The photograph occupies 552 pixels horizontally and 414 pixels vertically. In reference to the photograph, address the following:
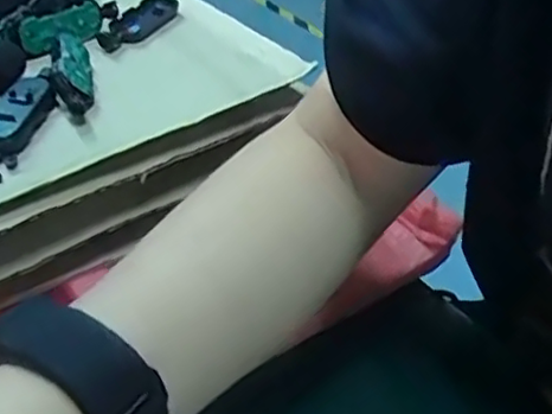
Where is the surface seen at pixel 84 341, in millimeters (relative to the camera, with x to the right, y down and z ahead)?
(-55, 38, 210)

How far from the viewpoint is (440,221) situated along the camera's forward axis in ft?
1.261

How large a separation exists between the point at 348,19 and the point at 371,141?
0.147ft

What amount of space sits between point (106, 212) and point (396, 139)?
0.127 metres

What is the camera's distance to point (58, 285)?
308 millimetres

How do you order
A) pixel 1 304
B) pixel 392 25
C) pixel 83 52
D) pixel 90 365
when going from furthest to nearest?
pixel 83 52 > pixel 1 304 > pixel 392 25 > pixel 90 365

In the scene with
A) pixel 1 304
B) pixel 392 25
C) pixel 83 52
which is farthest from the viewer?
pixel 83 52

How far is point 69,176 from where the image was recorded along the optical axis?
29.2 centimetres

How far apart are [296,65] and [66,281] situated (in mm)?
149

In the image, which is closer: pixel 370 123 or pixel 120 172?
pixel 370 123

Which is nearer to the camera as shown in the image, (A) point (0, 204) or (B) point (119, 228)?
(A) point (0, 204)

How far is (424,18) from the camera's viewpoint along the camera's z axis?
24.7 cm

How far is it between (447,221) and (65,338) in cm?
23.4

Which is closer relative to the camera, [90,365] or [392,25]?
[90,365]

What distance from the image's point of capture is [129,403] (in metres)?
0.204

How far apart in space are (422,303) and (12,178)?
0.654 ft

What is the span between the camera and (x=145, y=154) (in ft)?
1.037

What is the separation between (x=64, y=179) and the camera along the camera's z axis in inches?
11.44

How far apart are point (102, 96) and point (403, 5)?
5.98 inches

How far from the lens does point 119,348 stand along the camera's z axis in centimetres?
21.1

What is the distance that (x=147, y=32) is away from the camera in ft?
1.246

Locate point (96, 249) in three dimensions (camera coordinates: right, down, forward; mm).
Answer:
(-76, 18, 313)

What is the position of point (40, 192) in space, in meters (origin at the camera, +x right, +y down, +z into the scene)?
(-0.091, -0.005, 0.286)
